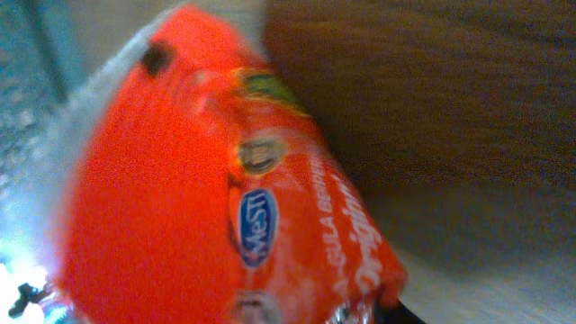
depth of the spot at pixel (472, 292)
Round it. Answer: 0.08 meters
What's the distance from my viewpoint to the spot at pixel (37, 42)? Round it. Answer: 0.35 meters
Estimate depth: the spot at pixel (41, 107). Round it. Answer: 0.36 meters
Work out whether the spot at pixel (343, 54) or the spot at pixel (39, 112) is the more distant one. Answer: the spot at pixel (39, 112)
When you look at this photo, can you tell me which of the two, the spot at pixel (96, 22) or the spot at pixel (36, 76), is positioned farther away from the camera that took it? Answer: the spot at pixel (36, 76)
